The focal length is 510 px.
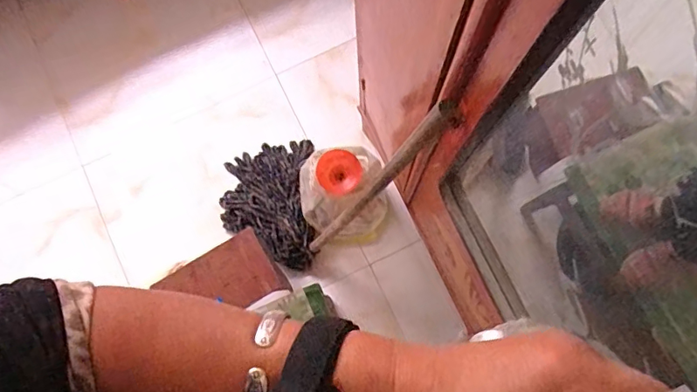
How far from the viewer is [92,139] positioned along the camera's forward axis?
5.980 ft

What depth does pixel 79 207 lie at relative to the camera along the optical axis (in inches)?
70.23

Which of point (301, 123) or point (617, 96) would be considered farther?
point (301, 123)

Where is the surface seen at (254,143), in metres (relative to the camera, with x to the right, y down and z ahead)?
(-0.337, -0.188, 1.816)

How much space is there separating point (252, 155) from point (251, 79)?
0.283 metres

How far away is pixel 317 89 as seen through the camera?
183.7 cm

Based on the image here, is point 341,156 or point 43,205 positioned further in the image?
point 43,205

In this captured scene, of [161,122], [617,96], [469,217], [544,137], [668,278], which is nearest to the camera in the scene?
[469,217]

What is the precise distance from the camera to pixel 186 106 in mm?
1814

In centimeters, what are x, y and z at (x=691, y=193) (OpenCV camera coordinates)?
(81.1, -0.6, 119.8)

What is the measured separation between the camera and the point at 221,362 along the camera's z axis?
0.263 meters

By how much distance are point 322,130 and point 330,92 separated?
0.473 feet

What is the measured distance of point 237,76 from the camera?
1855 millimetres

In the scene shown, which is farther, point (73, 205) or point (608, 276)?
point (73, 205)

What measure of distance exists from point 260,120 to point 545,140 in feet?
3.221

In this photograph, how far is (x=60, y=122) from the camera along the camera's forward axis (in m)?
1.841

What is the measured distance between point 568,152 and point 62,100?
2132 millimetres

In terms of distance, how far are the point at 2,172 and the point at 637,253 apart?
2.003 m

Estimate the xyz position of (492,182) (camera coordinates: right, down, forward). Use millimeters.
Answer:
(498, -45, 1754)

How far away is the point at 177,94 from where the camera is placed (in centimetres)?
183.8

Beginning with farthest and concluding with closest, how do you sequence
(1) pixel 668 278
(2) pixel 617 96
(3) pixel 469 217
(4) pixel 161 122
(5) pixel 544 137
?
1. (4) pixel 161 122
2. (5) pixel 544 137
3. (2) pixel 617 96
4. (1) pixel 668 278
5. (3) pixel 469 217

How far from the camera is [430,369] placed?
0.249 meters

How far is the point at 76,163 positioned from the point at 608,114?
1765 millimetres
